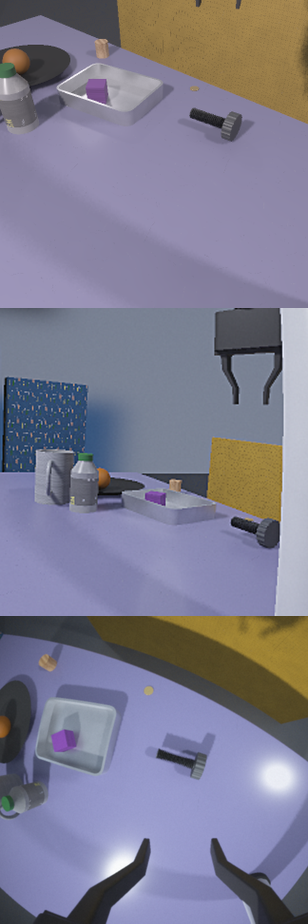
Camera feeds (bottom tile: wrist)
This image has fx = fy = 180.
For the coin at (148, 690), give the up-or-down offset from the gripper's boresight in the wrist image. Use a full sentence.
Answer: On the wrist cam picture, the coin at (148, 690) is away from where the fingers aim, vertically, by 0.164 m up.
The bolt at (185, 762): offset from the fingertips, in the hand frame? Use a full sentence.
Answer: Measured from the fingertips in the gripper frame, the bolt at (185, 762) lies 0.010 m right, 0.028 m up and 0.203 m forward.
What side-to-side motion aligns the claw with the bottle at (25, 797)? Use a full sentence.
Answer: Laterally, the bottle at (25, 797) lies away from the gripper tips by 0.309 m left.
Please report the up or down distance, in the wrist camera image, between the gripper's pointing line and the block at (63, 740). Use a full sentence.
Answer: In the end effector frame, the vertical misalignment between the approach axis and the block at (63, 740) is 0.073 m up.
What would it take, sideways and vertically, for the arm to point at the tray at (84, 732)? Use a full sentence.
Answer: For a straight-on approach to the tray at (84, 732), shift the end effector 0.196 m left and 0.086 m up.
